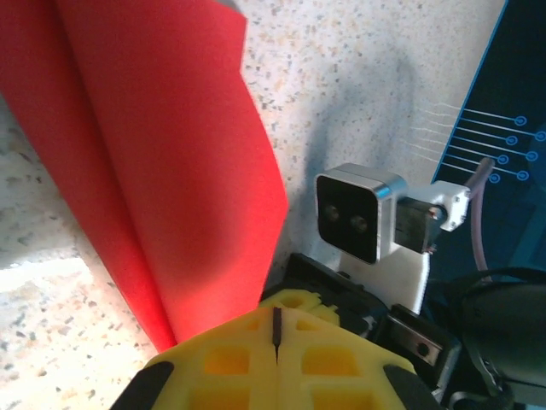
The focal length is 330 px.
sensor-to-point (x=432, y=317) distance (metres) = 0.204
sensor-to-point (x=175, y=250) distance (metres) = 0.106
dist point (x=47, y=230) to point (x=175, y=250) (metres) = 0.035
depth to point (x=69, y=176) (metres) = 0.082
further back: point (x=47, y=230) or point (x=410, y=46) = point (x=410, y=46)
